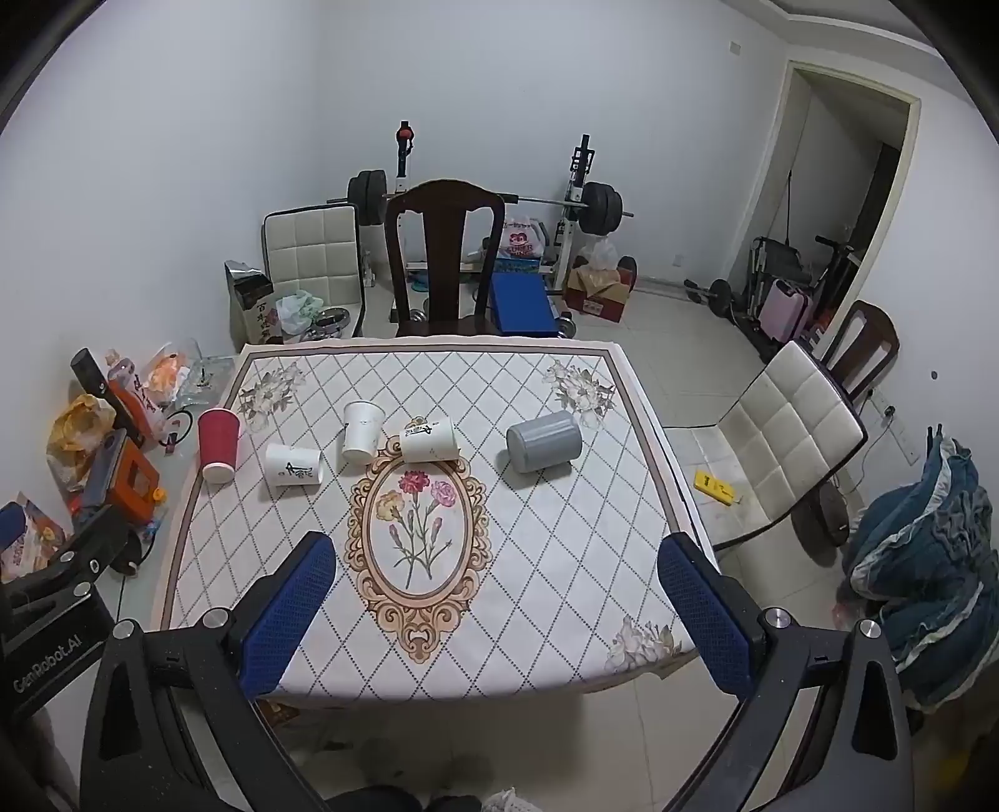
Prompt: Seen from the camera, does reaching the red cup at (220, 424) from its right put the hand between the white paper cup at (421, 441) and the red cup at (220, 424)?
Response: Yes.

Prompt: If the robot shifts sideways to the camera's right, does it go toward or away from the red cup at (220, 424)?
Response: Away from.

